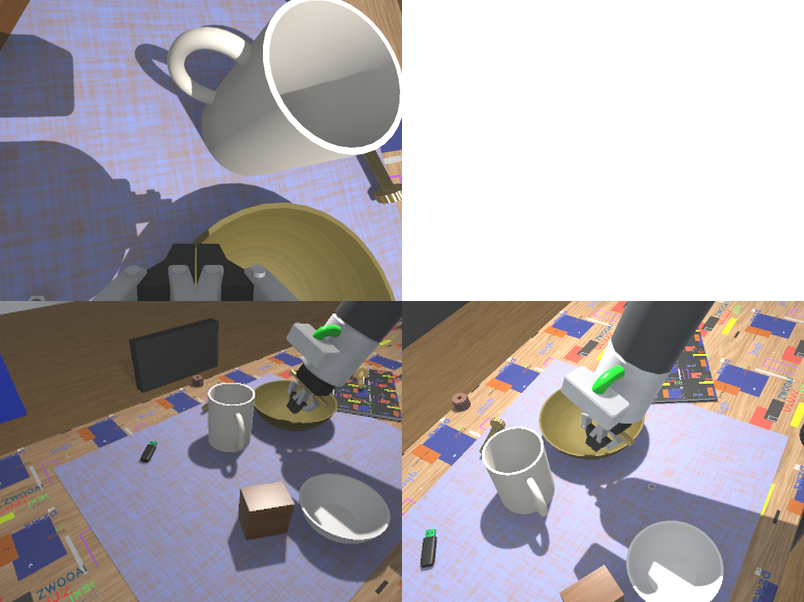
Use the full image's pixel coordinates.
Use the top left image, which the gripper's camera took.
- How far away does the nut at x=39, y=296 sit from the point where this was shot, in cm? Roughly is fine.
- About 14 cm.
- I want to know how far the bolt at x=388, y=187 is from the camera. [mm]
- 211 mm, roughly.
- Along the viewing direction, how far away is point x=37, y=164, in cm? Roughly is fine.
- Close to 16 cm.
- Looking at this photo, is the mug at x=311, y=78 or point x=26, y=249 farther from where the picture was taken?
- That's the mug at x=311, y=78.
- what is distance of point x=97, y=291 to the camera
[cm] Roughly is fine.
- That's 15 cm.
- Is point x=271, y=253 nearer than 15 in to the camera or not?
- Yes
